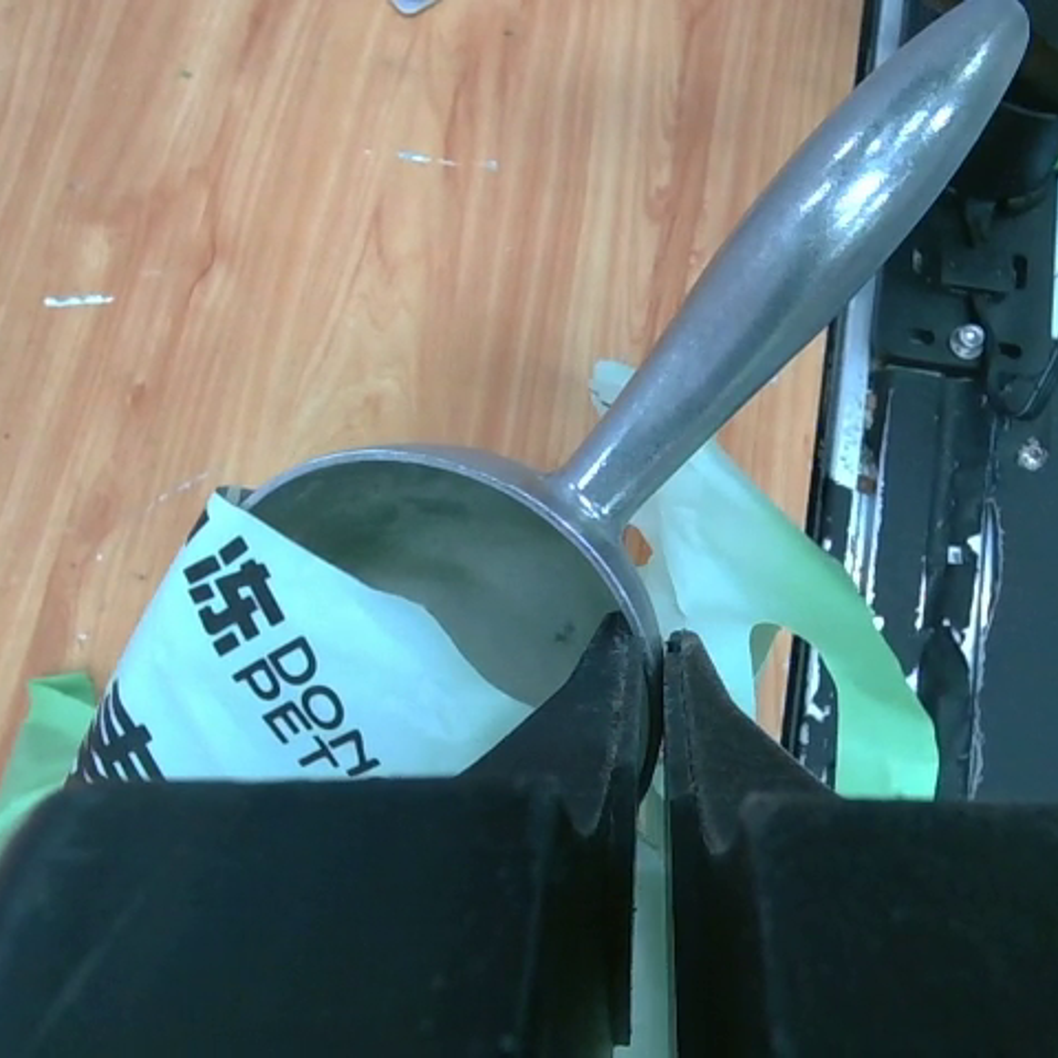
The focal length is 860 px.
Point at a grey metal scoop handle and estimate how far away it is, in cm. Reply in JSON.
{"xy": [858, 186], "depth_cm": 11.0}
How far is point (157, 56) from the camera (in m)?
0.359
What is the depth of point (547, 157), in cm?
35.6
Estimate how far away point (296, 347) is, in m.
0.334
